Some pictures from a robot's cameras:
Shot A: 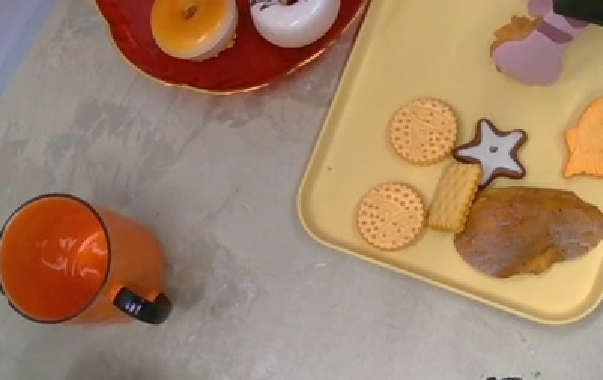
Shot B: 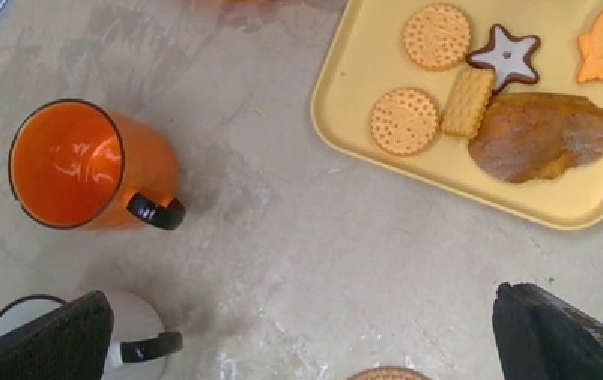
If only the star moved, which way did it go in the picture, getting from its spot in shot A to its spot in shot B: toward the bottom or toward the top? Toward the top
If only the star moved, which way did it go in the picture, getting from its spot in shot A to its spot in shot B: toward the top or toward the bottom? Toward the top
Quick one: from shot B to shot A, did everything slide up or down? Down
